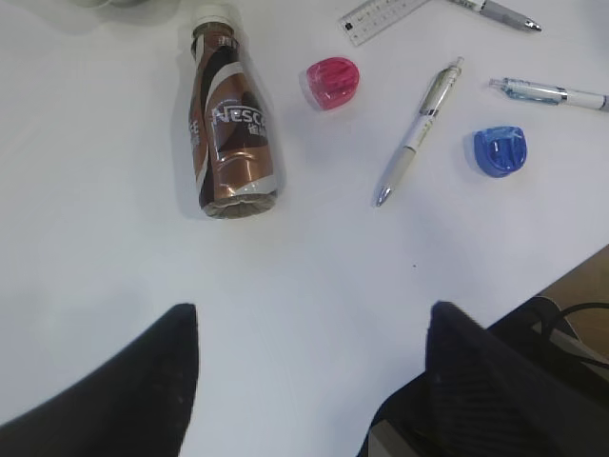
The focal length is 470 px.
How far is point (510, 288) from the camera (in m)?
0.374
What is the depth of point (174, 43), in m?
0.402
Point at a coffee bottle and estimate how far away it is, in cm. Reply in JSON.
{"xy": [231, 152], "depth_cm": 32.7}
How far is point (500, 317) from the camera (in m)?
0.370
